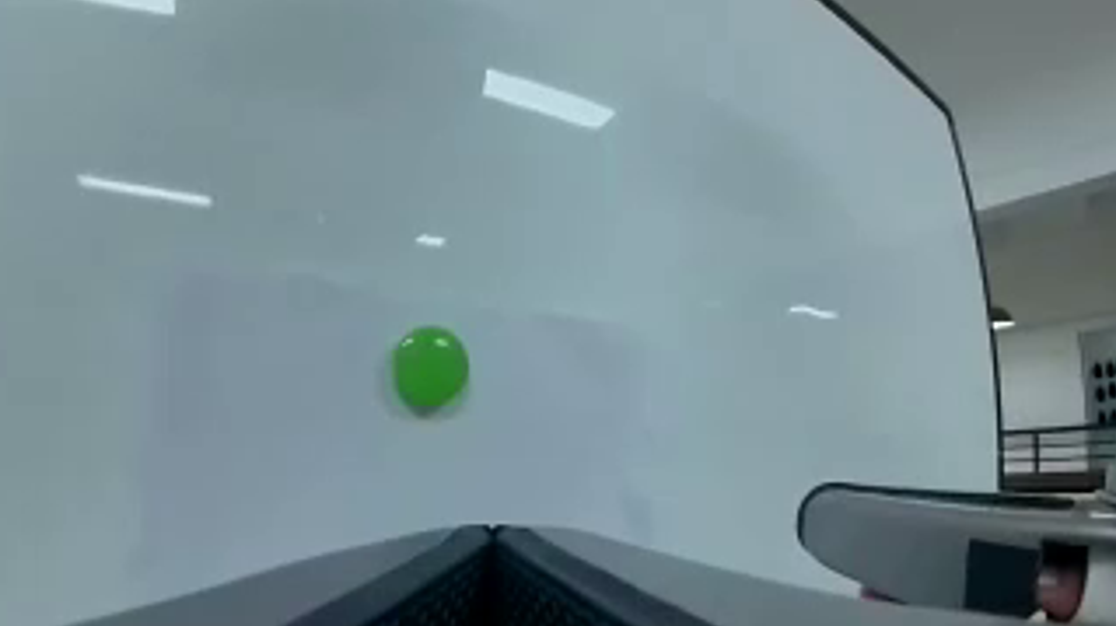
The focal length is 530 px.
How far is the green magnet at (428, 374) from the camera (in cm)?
19.9
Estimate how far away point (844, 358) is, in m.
0.339
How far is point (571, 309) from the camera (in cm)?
23.6
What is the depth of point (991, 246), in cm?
334.5
